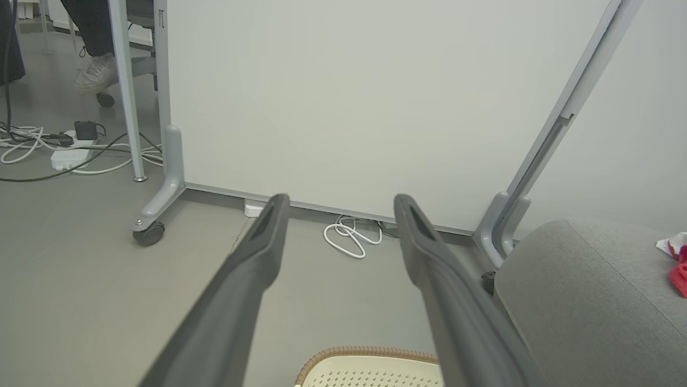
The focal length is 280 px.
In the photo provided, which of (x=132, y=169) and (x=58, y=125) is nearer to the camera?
(x=132, y=169)

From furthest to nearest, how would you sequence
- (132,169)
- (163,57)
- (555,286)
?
(132,169)
(163,57)
(555,286)

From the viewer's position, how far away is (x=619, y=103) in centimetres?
67.1

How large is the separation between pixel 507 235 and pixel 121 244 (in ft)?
3.568

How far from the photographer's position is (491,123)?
28.06 inches

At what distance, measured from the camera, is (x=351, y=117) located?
27.88 inches

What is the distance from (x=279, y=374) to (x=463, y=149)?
0.675 metres

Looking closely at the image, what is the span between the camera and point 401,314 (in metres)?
0.677

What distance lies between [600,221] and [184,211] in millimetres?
1015

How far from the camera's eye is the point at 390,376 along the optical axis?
0.445 meters

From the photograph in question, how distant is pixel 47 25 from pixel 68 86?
3.714ft

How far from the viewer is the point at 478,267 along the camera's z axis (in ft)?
2.877

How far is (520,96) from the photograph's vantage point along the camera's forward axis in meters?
0.674

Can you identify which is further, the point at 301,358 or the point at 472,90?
the point at 472,90

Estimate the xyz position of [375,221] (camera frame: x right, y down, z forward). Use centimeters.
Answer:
(11.2, 9.8, 96.5)

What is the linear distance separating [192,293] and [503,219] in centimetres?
88.5

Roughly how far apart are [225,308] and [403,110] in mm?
697

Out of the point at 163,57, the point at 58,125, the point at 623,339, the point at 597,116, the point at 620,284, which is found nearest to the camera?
the point at 623,339

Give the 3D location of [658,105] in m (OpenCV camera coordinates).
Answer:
(0.837, -0.231, 0.665)

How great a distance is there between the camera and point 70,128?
107.8 cm

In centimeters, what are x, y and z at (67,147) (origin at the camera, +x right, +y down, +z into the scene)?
(-93.5, -15.4, 92.6)

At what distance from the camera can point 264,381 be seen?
497 mm

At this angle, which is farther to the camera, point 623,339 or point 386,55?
point 386,55
